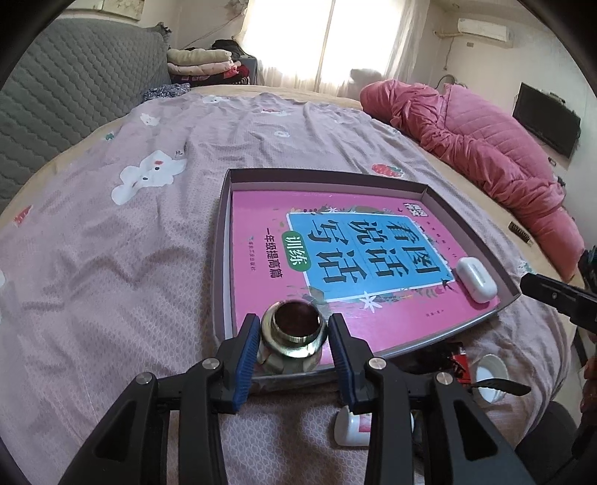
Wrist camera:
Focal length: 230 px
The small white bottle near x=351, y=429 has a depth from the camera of 3.9 inches.
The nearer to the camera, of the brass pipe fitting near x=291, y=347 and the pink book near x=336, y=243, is the brass pipe fitting.
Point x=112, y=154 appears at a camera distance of 11.1 inches.
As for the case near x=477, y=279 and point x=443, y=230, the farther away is point x=443, y=230.
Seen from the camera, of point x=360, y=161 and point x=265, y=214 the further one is point x=360, y=161.
